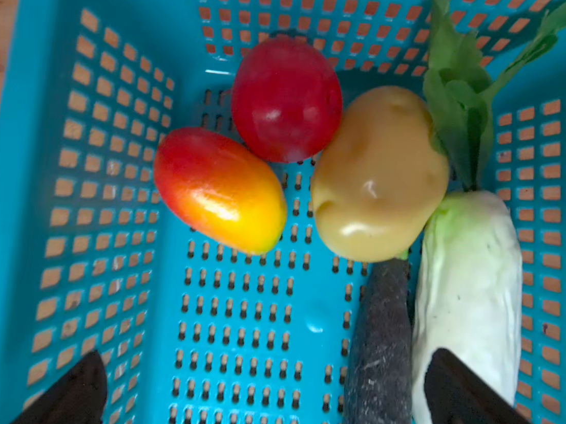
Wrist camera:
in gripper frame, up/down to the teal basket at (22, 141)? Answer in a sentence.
Moving 43 millimeters up aligns it.
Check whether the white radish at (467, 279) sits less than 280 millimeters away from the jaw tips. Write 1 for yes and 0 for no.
1
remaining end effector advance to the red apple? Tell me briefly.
Roughly 99 millimeters.
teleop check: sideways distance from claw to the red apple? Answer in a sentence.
I'd say 10 millimeters to the right.
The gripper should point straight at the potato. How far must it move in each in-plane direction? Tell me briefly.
About 56 millimeters to the right and 10 millimeters up.
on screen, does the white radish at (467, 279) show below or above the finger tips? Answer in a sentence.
The white radish at (467, 279) appears above the finger tips in the camera image.
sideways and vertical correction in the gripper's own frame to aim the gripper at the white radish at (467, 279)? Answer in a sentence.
The in-plane displacement from the gripper axis to the white radish at (467, 279) amounts to 100 millimeters to the right and 34 millimeters down.
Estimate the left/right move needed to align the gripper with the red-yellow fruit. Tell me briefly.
Roughly 23 millimeters to the left.
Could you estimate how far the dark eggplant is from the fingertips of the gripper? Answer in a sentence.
Distance is 116 millimeters.
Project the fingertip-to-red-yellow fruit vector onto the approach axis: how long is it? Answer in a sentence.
That'd be 89 millimeters.
